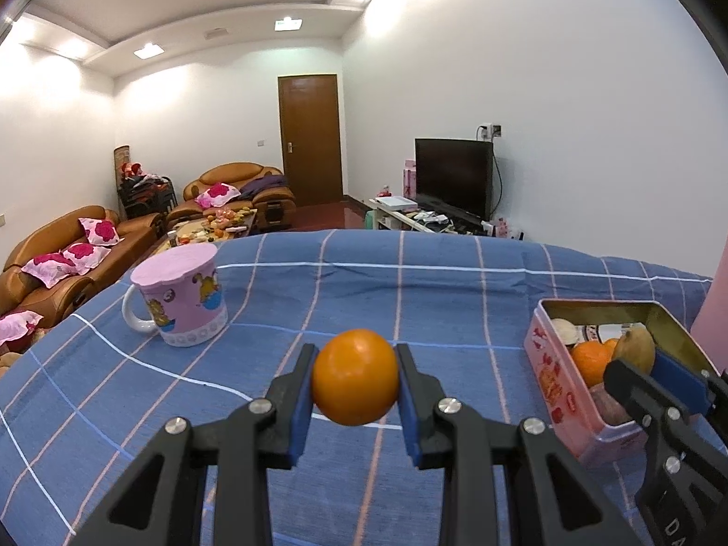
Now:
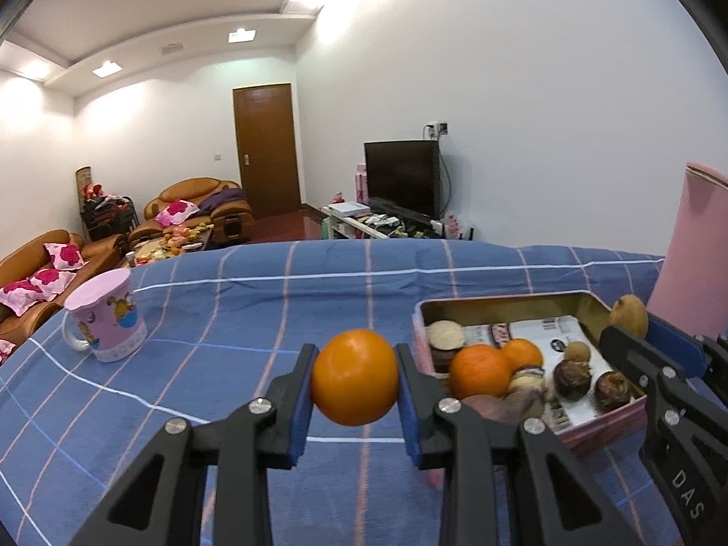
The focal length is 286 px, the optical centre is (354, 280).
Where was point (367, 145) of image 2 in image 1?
[417, 141]
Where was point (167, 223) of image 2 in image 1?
[208, 205]
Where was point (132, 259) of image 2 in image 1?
[174, 238]
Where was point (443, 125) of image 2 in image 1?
[497, 128]
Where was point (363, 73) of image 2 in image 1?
[414, 69]
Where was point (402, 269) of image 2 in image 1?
[511, 268]
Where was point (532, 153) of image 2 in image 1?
[584, 163]
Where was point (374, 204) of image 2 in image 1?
[421, 200]
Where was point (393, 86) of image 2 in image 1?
[445, 84]
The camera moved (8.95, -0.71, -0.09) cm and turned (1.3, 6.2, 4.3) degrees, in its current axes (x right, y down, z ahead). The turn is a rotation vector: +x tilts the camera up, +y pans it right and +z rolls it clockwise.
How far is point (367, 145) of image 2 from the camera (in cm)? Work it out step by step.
Match in image 1: (417, 141)
Lens distortion: too large to triangulate
Depth ≈ 193.0 cm
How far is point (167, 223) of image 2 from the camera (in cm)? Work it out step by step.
Match in image 1: (208, 205)
Lens distortion: too large to triangulate
Depth ≈ 270.1 cm
